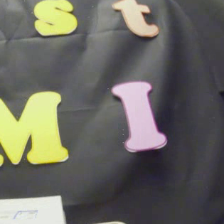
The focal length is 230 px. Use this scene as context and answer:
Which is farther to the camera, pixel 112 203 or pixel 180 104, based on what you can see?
pixel 180 104

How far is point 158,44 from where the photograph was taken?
3.381 ft

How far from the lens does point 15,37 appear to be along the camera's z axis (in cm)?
90.7

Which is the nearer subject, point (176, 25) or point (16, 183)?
point (16, 183)

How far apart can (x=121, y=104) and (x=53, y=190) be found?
446 millimetres

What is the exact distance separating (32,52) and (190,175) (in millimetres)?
855

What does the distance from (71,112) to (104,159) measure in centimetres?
23.0

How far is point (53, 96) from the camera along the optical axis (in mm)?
862

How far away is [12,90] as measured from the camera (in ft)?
2.72

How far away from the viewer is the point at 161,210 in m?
0.81

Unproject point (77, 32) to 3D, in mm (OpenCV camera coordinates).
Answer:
(-124, -408, 974)

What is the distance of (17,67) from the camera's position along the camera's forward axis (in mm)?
862

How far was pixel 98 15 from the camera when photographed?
1.03 meters

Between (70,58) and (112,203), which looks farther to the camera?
(70,58)

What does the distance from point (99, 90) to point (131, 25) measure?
43.6 cm

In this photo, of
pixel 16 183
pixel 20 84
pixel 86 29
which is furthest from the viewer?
pixel 86 29

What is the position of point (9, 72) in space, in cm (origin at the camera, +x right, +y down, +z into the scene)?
(-39.8, -19.2, 84.9)

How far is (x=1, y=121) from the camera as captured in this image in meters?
0.78

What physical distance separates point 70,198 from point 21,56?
674mm

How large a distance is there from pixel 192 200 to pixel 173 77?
573 mm

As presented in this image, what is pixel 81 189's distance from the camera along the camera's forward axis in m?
0.77

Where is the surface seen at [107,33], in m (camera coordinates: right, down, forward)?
(0.011, -0.406, 1.000)

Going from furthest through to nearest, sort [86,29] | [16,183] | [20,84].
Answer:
[86,29]
[20,84]
[16,183]
